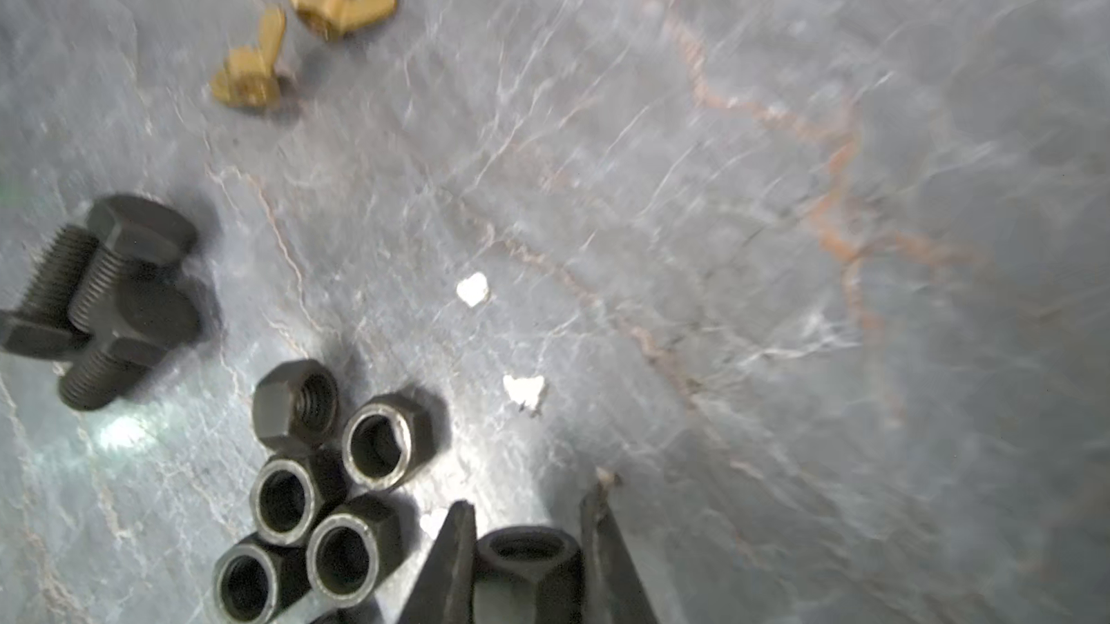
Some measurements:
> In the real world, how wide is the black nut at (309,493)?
I'd estimate 25 millimetres.
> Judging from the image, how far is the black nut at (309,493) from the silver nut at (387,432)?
That's roughly 24 millimetres.
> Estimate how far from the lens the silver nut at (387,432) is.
Maybe 133 millimetres.
